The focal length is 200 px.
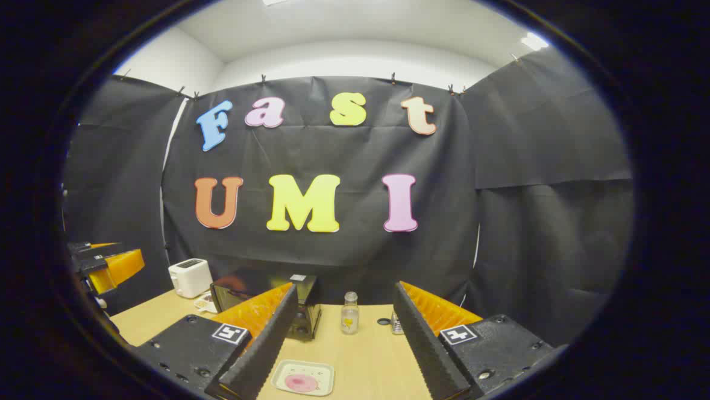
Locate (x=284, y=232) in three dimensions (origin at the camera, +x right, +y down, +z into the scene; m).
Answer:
(-0.341, 0.178, 0.890)

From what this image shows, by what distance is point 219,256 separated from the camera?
77.2 cm

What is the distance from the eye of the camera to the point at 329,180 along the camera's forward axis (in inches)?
36.76

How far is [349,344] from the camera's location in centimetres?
44.9

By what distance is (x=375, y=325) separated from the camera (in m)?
0.562

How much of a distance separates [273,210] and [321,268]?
1.307ft

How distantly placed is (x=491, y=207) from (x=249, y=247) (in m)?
1.246

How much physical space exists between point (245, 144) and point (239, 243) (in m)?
0.615

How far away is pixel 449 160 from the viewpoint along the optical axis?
95.9cm

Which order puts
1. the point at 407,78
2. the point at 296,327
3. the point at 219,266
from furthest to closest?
the point at 407,78
the point at 219,266
the point at 296,327

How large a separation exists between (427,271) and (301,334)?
0.688 metres

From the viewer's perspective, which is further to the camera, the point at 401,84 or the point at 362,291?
the point at 401,84

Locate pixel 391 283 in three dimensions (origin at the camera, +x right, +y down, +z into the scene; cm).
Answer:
(18.6, 46.4, 86.6)

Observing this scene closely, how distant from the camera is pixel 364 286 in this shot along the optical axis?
2.824 ft

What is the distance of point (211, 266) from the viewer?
738 mm

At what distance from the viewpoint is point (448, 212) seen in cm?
91.4

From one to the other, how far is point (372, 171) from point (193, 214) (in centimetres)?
99.9

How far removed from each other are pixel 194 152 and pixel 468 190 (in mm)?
1516

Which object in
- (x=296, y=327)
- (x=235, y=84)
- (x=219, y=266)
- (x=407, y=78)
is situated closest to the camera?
(x=296, y=327)

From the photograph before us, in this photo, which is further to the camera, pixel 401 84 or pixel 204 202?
pixel 401 84

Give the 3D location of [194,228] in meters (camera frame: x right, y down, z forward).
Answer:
(-0.863, 0.157, 0.772)

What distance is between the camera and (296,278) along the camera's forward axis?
60.7 cm
